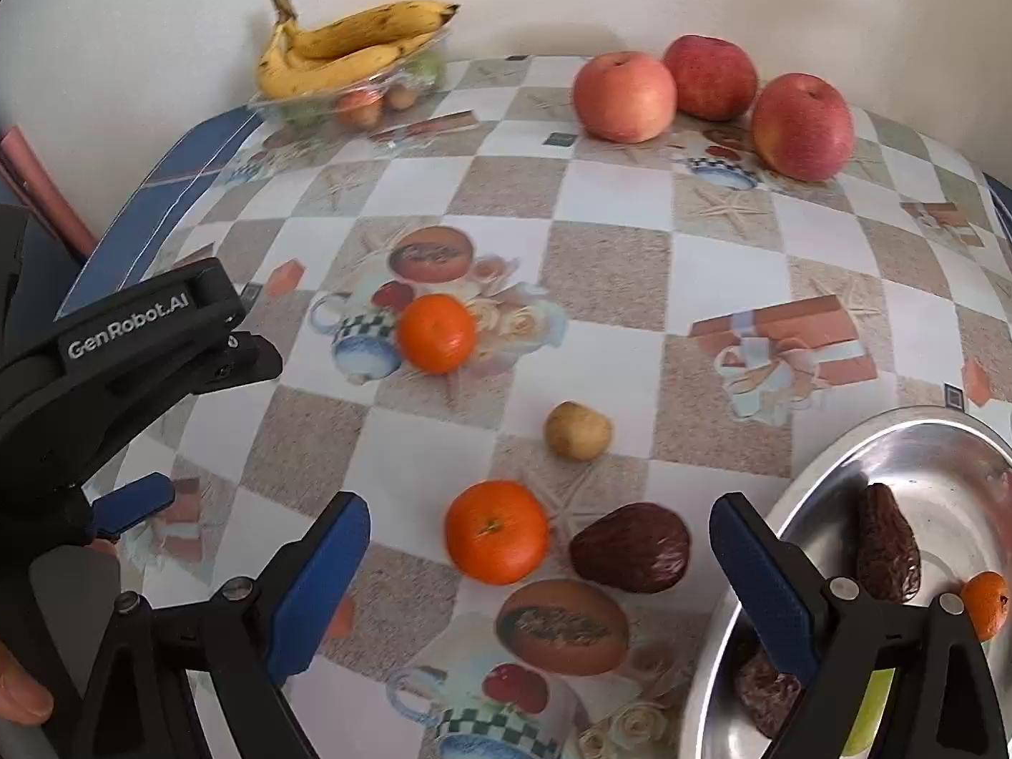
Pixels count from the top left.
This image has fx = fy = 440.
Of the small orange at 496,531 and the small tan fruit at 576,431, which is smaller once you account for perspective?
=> small tan fruit
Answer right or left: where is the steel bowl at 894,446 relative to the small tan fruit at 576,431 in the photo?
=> right
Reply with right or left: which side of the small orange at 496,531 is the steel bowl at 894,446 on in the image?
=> right
